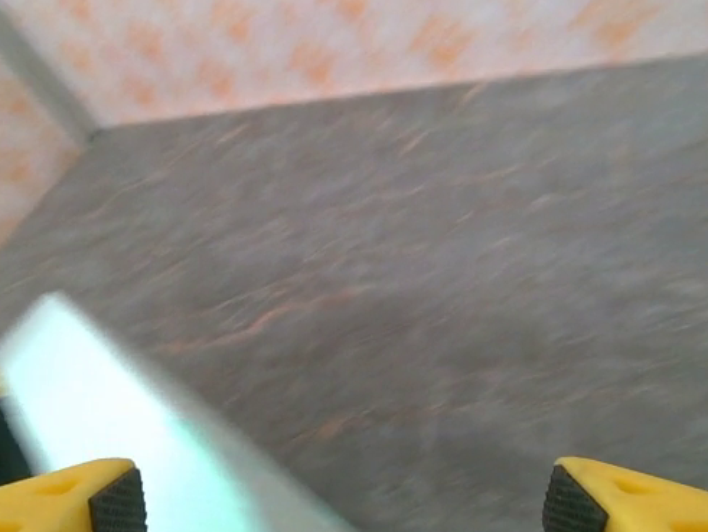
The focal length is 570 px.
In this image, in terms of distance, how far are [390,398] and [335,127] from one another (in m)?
0.308

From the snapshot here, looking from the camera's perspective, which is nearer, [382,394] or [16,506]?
[16,506]

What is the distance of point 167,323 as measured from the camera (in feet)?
1.515

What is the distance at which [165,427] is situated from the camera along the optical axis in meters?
0.148

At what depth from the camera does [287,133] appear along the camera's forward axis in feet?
1.916

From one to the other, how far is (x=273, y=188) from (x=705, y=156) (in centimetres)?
34.3

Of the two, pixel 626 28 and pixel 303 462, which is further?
pixel 626 28

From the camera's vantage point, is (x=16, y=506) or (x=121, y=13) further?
(x=121, y=13)

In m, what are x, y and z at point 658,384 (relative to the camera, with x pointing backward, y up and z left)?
(-0.284, -0.059, -0.153)

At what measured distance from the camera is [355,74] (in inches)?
22.55

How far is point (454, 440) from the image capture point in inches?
12.02

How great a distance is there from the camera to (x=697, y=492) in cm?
7.7

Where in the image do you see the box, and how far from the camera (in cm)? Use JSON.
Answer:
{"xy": [113, 407], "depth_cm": 16.6}

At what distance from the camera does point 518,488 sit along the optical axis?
0.911ft

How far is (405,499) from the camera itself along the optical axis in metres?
0.295

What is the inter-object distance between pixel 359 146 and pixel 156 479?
0.413 meters

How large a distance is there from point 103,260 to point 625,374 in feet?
1.591

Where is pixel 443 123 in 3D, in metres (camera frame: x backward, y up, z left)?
(-0.492, 0.124, -0.077)
